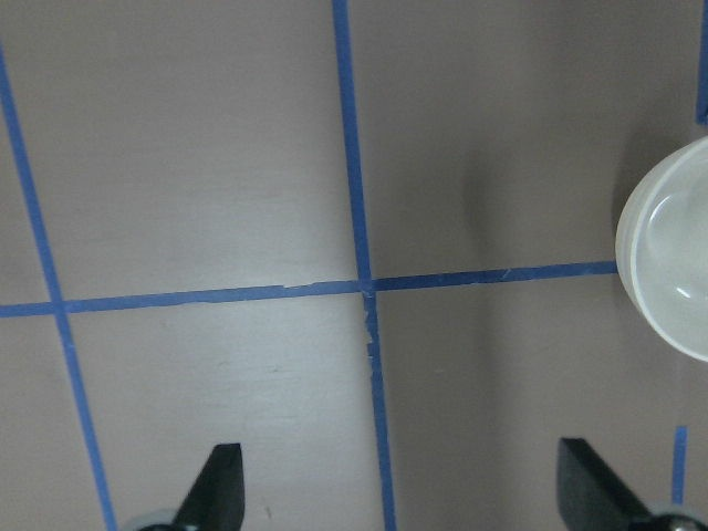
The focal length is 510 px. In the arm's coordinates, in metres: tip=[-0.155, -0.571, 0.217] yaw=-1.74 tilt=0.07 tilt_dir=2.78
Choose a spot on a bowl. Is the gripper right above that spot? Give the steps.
Bowl: pixel (662, 229)
Where the gripper would land: (379, 288)
Gap right in the picture ≈ 0.203 m
Gap up in the picture ≈ 0.040 m
Picture right, in the arm's axes = (cos(yaw), sin(yaw)) = (cos(-1.74), sin(-1.74)) = (-0.168, -0.986)
Picture up, in the arm's axes = (-sin(yaw), cos(yaw)) = (0.986, -0.168)
Move = gap right × picture right + gap up × picture up = 0.203 × (-0.168, -0.986) + 0.040 × (0.986, -0.168) = (0.005, -0.207) m
Goal = tip + move = (-0.155, -0.571) + (0.005, -0.207) = (-0.150, -0.778) m
Distance to move = √(0.005² + (-0.207)²) = 0.207 m
Lined up (within 0.02 m)? 0.207 ≥ 0.02, so no
